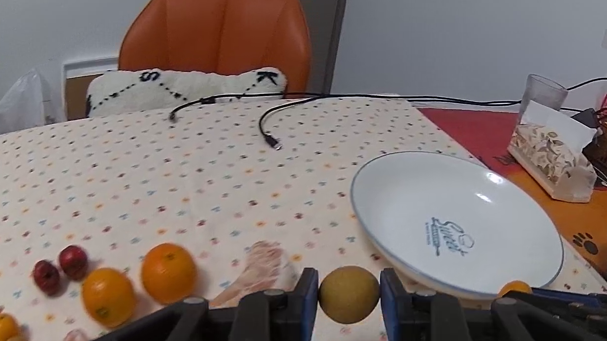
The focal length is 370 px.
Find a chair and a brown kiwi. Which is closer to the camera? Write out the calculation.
Chair: pixel (218, 34), depth: about 80.3 cm
Brown kiwi: pixel (349, 295), depth: about 14.7 cm
Compare the depths: 14.7 < 80.3
Closer to the camera: brown kiwi
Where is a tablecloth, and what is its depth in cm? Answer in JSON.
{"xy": [159, 176], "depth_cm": 34.1}
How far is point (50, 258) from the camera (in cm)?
22.1
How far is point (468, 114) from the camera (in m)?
0.674
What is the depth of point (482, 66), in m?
1.047
